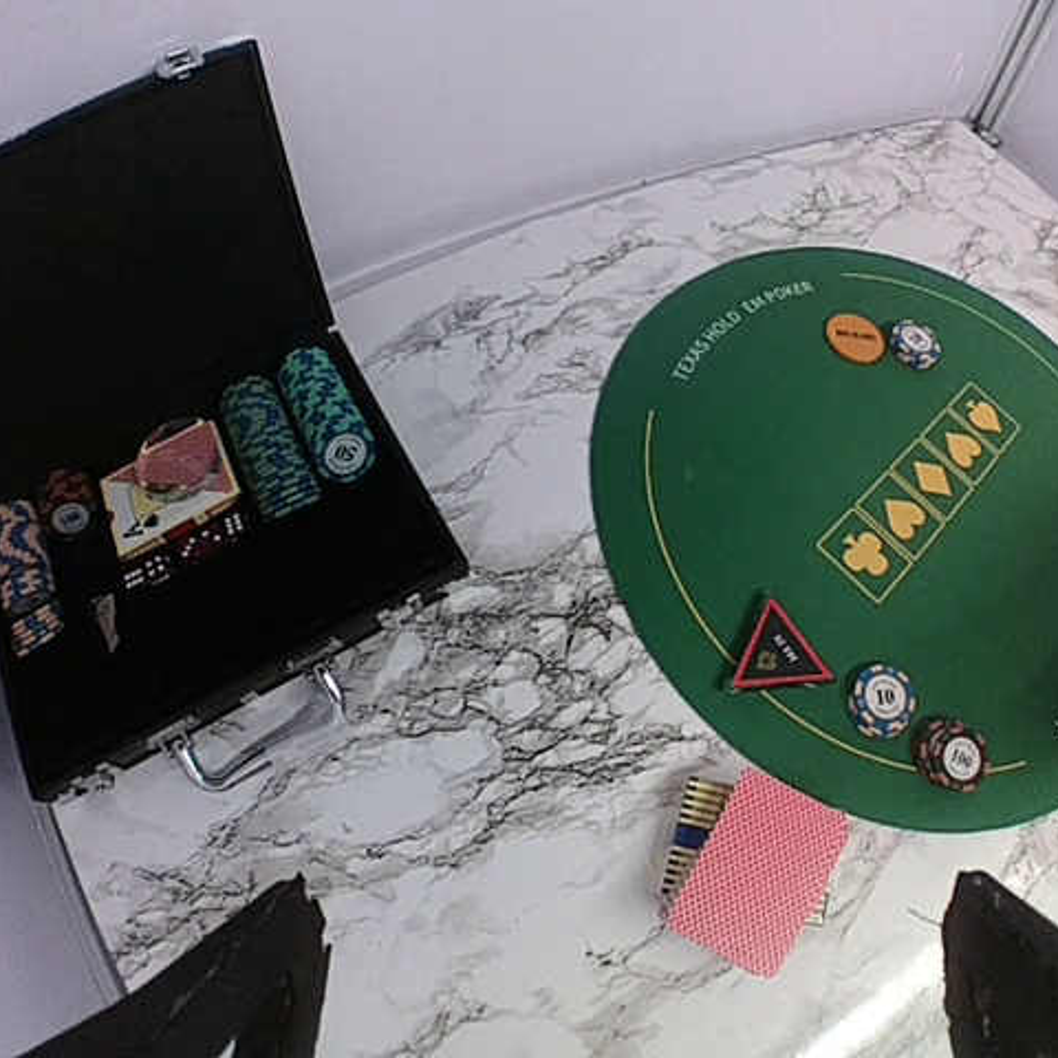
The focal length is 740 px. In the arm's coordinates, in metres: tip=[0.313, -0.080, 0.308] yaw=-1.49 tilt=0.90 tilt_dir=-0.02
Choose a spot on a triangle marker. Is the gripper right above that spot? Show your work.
Triangle marker: at (781, 646)
Spot straight below the gripper: (565, 901)
Error right in the image ≈ 0.124 m
Error up in the image ≈ 0.141 m
Image right, in the arm's axes = (cos(yaw), sin(yaw)) = (cos(-1.49), sin(-1.49)) = (0.081, -0.997)
Image up, in the arm's axes = (-sin(yaw), cos(yaw)) = (0.997, 0.081)
Move = error right × image right + error up × image up = 0.124 × (0.081, -0.997) + 0.141 × (0.997, 0.081) = (0.151, -0.112) m
Goal = tip + move = (0.313, -0.080) + (0.151, -0.112) = (0.464, -0.192) m
Distance to move = √(0.151² + (-0.112)²) = 0.188 m
Lined up (within 0.02 m)? 0.188 ≥ 0.02, so no
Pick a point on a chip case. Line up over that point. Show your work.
Chip case: at (126, 287)
Spot straight below the gripper: (565, 901)
Error right in the image ≈ -0.276 m
Error up in the image ≈ 0.305 m
Image right, in the arm's axes = (cos(yaw), sin(yaw)) = (cos(-1.49), sin(-1.49)) = (0.081, -0.997)
Image up, in the arm's axes = (-sin(yaw), cos(yaw)) = (0.997, 0.081)
Move = error right × image right + error up × image up = -0.276 × (0.081, -0.997) + 0.305 × (0.997, 0.081) = (0.282, 0.300) m
Goal = tip + move = (0.313, -0.080) + (0.282, 0.300) = (0.595, 0.220) m
Distance to move = √(0.282² + 0.300²) = 0.412 m
Lined up before the move (within 0.02 m)? 0.412 ≥ 0.02, so no
